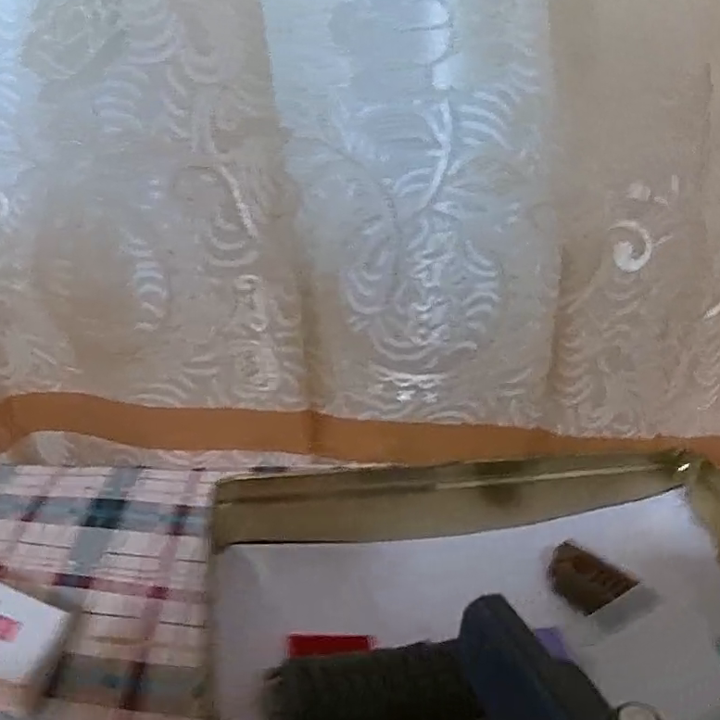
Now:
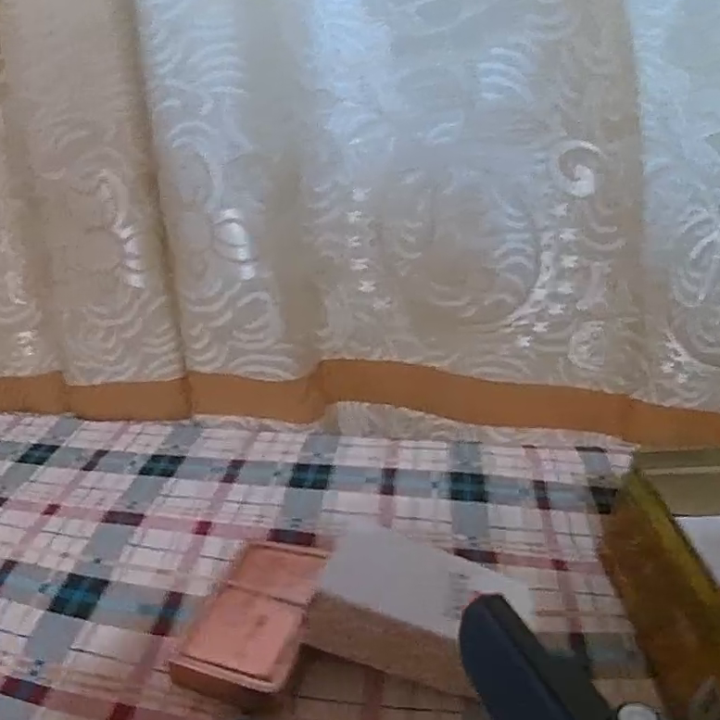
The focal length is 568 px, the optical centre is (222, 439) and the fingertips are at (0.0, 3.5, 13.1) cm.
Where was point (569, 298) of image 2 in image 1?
[208, 320]
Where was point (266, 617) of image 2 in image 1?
out of view
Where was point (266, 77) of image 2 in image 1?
out of view
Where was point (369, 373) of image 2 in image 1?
[52, 405]
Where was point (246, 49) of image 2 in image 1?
out of view
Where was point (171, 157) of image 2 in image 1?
out of view
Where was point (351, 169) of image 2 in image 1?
[13, 218]
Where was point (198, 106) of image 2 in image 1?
out of view
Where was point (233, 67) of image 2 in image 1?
out of view
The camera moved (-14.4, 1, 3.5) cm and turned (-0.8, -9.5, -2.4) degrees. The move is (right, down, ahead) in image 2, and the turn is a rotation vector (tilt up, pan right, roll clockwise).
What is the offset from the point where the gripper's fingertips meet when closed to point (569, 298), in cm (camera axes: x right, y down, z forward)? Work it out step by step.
Same point in image 1: (208, 320)
Lens distortion: too large to triangulate
Depth ≈ 26.5 cm
Right of the camera ≈ 19.2 cm
Down from the camera ≈ -7.8 cm
From the fingertips = (right, down, depth) − fingertips = (19.2, -7.8, 26.5) − (0.0, 3.5, 13.1) = (19.2, -11.3, 13.4) cm
Between the fingers? no
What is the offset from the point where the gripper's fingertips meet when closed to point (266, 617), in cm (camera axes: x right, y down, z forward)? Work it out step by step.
Same point in image 1: out of view, so can't triangulate
Depth ≈ 19.6 cm
Right of the camera ≈ 1.6 cm
Down from the camera ≈ 6.4 cm
From the fingertips = (right, down, depth) − fingertips = (1.6, 6.4, 19.6) − (0.0, 3.5, 13.1) = (1.6, 2.9, 6.5) cm
Between the fingers? no
